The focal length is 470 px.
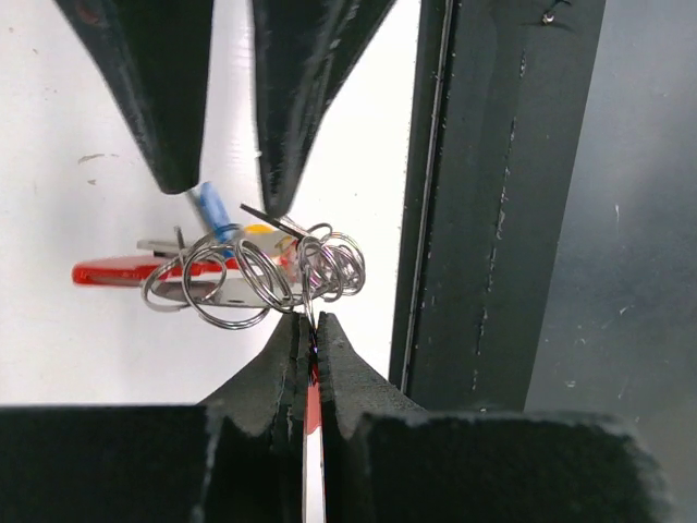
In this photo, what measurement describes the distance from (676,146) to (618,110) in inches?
3.12

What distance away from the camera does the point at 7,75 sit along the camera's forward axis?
28.4 cm

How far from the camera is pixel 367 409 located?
0.251ft

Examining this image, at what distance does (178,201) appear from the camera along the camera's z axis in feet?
1.097

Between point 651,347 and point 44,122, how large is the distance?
59.3 centimetres

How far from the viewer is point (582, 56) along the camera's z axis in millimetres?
397

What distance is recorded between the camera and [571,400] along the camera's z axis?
19.75 inches

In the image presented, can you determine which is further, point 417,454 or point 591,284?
point 591,284

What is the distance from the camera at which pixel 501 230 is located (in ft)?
1.375

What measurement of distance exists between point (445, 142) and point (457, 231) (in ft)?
0.248

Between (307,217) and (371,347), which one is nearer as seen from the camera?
(307,217)

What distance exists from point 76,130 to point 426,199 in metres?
0.266

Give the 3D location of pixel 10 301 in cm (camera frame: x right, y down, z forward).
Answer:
(-24.0, 2.8, 31.8)

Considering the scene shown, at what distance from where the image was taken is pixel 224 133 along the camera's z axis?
13.05 inches

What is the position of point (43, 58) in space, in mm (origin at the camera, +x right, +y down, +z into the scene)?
(-195, -129, 288)

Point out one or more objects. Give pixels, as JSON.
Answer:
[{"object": "keyring", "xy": [257, 272]}]

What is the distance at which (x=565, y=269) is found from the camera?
0.454m

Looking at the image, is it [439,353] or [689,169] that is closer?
[439,353]
